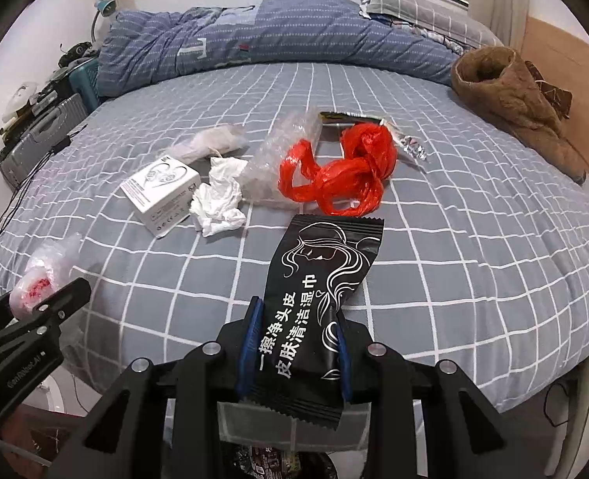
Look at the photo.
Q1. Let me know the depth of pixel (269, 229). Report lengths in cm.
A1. It's about 21 cm away.

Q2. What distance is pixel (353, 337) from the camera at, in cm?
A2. 8 cm.

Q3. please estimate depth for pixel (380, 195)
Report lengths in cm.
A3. The depth is 22 cm.

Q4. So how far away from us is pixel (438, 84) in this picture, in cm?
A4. Roughly 61 cm.

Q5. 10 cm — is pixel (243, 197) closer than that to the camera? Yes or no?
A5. No

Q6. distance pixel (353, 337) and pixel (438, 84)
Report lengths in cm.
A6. Around 93 cm, point to point.

